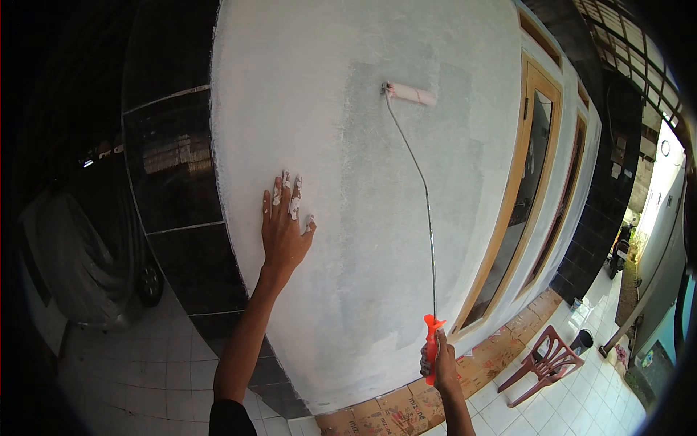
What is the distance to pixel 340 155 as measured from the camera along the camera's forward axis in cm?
40.6

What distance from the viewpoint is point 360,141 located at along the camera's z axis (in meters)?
0.407

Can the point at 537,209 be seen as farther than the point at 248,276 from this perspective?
Yes

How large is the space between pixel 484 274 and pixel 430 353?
2.217 feet

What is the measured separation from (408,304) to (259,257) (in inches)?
20.99

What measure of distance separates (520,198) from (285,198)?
90.1cm

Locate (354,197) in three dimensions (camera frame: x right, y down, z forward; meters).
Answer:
(-0.012, -0.052, 0.462)

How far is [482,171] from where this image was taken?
582 millimetres

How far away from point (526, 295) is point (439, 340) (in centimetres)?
209.7

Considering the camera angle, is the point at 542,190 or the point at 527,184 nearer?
the point at 527,184

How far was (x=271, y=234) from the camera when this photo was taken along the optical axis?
367 millimetres

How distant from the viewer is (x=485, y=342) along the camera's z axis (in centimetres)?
162.2

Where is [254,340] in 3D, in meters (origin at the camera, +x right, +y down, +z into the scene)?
(-0.186, 0.206, 0.320)

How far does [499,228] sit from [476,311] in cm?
144.6

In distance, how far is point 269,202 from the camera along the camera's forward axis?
37.6 cm

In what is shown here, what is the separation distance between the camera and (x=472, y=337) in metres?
1.397

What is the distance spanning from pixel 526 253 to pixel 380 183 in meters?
1.157

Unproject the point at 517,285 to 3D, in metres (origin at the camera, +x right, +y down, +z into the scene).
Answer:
(1.132, 0.450, 1.277)

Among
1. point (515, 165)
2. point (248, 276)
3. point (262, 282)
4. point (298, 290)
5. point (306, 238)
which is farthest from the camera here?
point (515, 165)

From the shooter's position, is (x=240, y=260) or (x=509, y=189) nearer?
(x=240, y=260)

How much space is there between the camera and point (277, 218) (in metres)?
0.369

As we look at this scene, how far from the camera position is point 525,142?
2.029 feet

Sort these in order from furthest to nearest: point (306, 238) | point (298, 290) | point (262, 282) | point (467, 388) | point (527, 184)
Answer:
point (467, 388) → point (527, 184) → point (298, 290) → point (306, 238) → point (262, 282)
